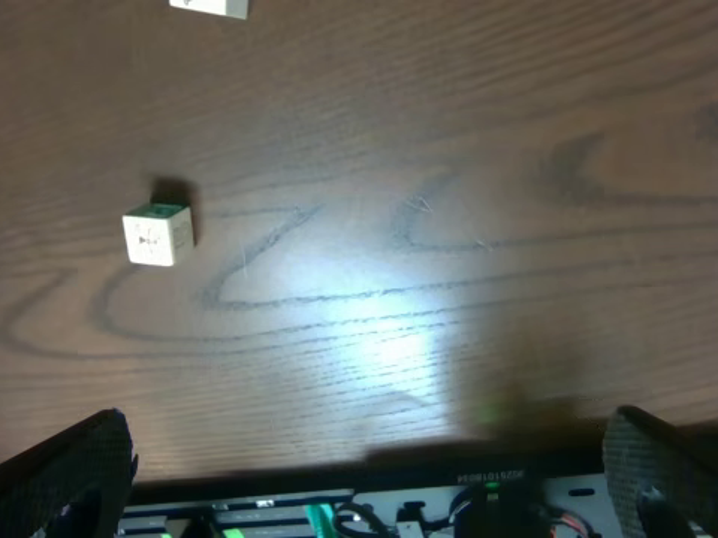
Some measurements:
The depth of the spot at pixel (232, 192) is 30 cm.
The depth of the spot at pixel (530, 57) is 24 cm.
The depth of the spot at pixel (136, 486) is 43 cm.
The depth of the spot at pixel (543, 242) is 28 cm.
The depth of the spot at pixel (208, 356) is 36 cm.
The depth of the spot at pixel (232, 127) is 29 cm.
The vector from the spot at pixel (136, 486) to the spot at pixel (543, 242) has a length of 40 cm.
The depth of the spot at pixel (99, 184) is 32 cm.
